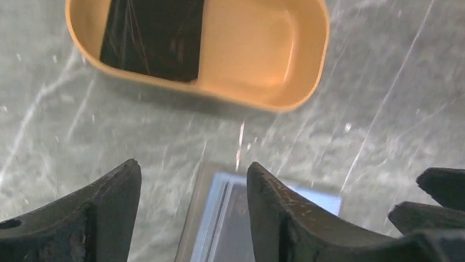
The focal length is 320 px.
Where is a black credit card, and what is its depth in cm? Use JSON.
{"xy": [150, 46], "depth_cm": 22.8}
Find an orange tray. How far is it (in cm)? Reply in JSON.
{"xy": [265, 15], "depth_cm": 27.8}
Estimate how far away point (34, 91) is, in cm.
22.9
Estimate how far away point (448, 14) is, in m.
0.357
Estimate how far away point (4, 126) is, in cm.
22.5
